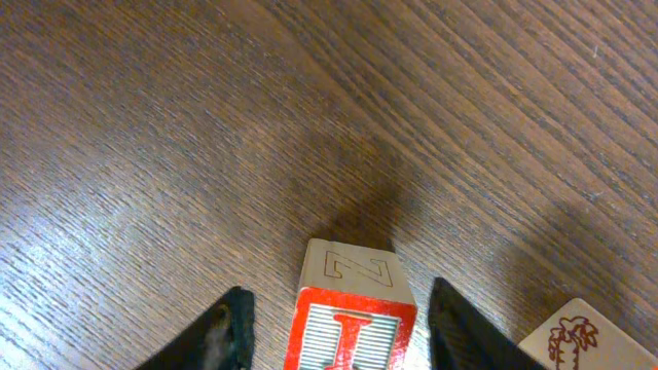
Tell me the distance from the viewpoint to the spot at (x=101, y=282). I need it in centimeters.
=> ~11.8 centimeters.
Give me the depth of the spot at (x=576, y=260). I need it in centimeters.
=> ~11.1 centimeters.
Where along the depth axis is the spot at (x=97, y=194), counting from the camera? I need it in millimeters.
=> ~110 millimeters.
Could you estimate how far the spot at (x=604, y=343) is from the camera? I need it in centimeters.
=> ~9.4 centimeters.
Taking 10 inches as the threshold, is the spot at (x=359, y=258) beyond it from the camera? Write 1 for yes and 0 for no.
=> 0
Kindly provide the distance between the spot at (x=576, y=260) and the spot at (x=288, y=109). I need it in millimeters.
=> ~107 millimeters.
